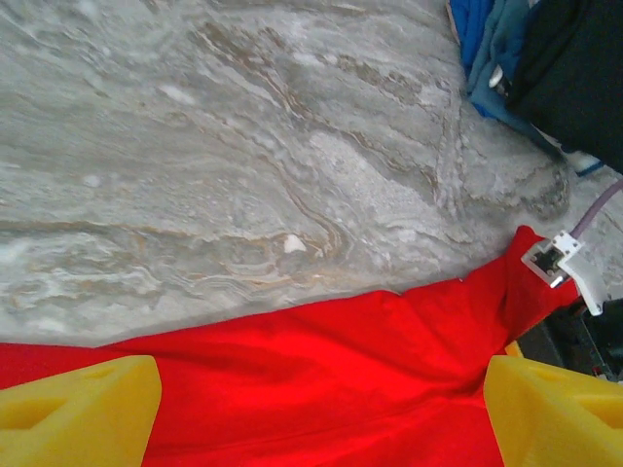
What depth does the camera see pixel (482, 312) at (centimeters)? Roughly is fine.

Along the camera's viewing axis, pixel (482, 312) is 38 cm out.

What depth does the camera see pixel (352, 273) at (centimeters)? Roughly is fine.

Along the camera's viewing axis, pixel (352, 273) is 38 cm out.

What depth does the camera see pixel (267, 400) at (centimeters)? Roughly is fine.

Along the camera's viewing axis, pixel (267, 400) is 30 cm out.

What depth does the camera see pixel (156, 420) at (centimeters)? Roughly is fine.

Along the camera's viewing axis, pixel (156, 420) is 27 cm out.

